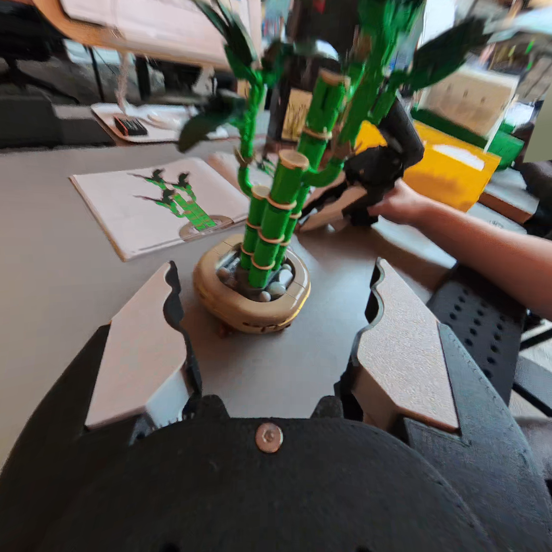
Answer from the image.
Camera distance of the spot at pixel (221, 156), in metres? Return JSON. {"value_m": 0.420}
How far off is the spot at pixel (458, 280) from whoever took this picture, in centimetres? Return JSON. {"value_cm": 32.3}
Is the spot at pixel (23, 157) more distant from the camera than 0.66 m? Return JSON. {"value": false}
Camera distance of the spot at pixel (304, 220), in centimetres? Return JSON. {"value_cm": 36.1}
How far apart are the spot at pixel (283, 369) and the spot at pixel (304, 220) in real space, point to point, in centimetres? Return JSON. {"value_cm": 23.3}
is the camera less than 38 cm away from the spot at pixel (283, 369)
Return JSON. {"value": true}
